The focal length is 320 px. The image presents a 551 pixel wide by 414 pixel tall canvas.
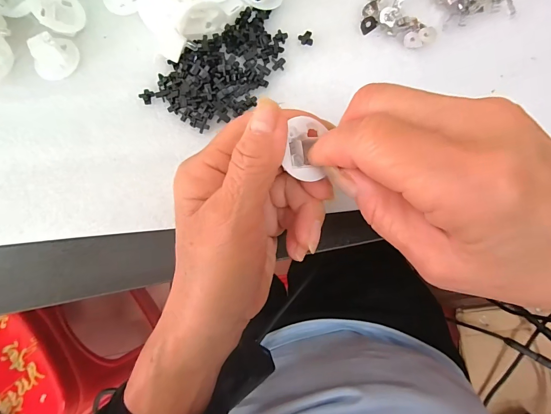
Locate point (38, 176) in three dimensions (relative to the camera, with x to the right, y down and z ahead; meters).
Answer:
(-0.165, -0.022, 0.221)

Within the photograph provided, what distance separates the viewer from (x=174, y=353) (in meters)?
0.158

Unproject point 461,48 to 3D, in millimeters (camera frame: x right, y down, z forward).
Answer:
(132, -113, 226)

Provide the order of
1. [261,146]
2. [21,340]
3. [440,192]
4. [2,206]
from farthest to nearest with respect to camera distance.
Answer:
1. [21,340]
2. [2,206]
3. [261,146]
4. [440,192]

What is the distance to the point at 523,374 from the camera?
0.461 metres

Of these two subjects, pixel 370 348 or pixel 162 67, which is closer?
pixel 162 67

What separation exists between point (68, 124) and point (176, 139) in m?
0.078

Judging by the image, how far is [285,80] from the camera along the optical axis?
0.742 feet

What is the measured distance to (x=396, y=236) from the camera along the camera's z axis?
135 millimetres

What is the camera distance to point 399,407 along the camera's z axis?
253 mm

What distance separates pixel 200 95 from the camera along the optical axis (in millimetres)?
221

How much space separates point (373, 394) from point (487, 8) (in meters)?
0.300

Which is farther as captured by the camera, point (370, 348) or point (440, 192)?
point (370, 348)

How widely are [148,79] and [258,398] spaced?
0.889 ft

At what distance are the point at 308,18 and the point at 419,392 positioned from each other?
0.983ft

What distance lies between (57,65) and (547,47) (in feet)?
1.141

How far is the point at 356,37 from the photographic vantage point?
22.8cm

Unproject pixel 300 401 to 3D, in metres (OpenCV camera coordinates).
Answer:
(0.019, 0.155, 0.263)

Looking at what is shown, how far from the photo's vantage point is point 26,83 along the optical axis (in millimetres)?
231

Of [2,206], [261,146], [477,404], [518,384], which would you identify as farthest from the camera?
[518,384]

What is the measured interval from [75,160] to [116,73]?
69 millimetres

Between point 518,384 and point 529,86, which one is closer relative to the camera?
point 529,86

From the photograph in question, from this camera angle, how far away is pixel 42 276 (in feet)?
0.729
